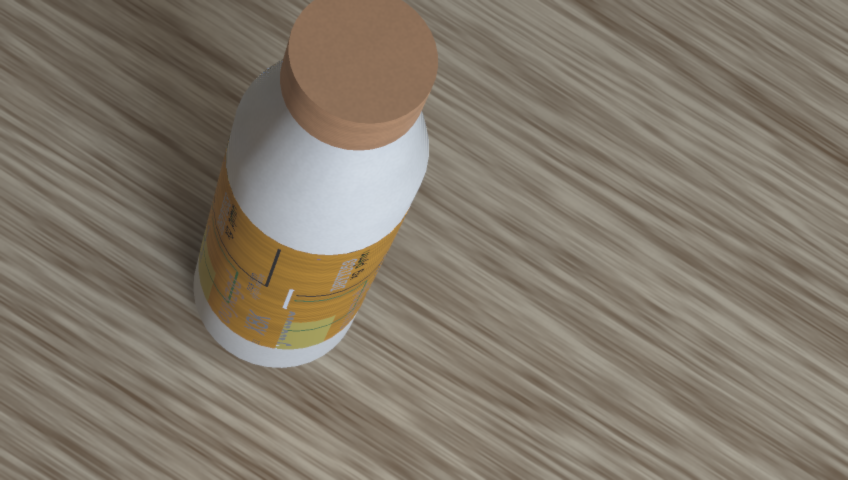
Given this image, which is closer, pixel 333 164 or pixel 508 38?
pixel 333 164

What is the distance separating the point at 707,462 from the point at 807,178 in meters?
0.091

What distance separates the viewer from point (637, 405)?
52.5 cm

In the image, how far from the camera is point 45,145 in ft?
1.705

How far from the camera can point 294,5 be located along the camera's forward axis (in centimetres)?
54.9

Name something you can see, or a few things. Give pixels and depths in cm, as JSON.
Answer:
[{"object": "bottle", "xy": [316, 181], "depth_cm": 41.2}]

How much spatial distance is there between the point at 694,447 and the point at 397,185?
5.68 inches

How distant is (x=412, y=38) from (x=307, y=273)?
72mm

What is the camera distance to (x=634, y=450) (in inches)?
20.50

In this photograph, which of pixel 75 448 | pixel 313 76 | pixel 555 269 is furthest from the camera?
pixel 555 269

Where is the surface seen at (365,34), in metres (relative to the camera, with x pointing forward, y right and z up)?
(0.396, -0.012, 0.041)

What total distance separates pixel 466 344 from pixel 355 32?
146 millimetres

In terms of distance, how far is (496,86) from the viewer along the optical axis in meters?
0.552

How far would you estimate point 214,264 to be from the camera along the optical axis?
476 millimetres

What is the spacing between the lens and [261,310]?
474 millimetres

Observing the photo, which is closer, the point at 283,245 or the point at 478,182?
the point at 283,245

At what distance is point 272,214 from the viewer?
16.73 inches

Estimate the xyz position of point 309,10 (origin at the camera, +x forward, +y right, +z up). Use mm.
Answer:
(396, -23, 45)
